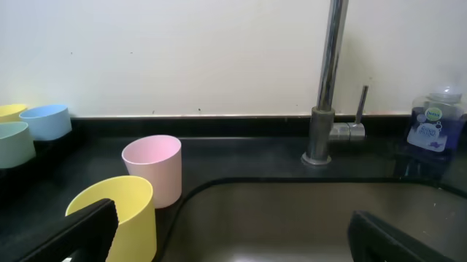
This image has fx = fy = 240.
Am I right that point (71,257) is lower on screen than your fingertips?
Yes.
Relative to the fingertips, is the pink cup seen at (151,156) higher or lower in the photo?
In the photo, the pink cup seen at (151,156) appears higher than the fingertips.
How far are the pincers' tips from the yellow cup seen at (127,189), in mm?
About 203 millimetres straight-line.
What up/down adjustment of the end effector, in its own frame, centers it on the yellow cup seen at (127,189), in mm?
You'd move 102 millimetres down.
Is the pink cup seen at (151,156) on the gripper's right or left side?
I'd say left.
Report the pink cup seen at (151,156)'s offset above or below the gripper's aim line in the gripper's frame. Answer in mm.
Go 113 millimetres down.
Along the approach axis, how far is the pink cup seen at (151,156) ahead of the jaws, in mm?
That'd be 211 millimetres.
